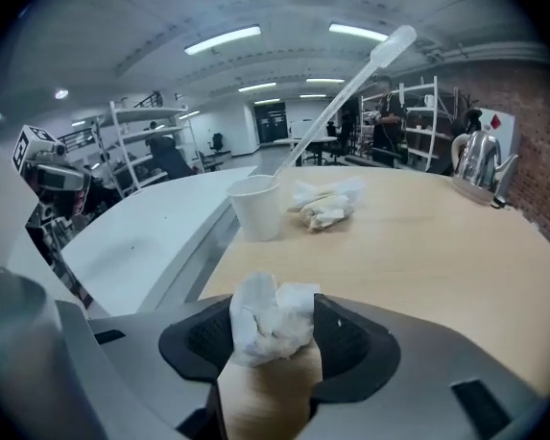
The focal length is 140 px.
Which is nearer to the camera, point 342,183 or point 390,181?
point 342,183

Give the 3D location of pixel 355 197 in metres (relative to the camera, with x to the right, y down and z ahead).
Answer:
(0.123, -0.035, 0.205)

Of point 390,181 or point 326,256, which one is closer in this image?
point 326,256

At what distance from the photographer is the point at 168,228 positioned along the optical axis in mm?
250

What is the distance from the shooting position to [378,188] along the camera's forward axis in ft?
0.958

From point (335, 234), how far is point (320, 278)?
72 millimetres

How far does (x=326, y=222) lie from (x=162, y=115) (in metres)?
4.085

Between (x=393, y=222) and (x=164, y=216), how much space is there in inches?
18.14

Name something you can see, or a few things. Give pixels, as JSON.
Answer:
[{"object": "small crumpled white tissue", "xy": [270, 322]}]

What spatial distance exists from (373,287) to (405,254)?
71 millimetres

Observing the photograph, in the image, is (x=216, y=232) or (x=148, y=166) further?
(x=148, y=166)

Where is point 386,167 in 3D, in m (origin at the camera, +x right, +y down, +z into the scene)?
(0.514, -0.247, 0.560)

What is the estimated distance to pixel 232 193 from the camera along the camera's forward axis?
179 mm

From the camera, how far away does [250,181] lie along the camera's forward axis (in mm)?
197

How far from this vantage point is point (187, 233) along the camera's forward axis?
222 millimetres

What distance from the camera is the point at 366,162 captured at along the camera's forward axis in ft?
1.971

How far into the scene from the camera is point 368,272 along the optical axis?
0.424 ft

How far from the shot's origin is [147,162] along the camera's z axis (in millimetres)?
2558
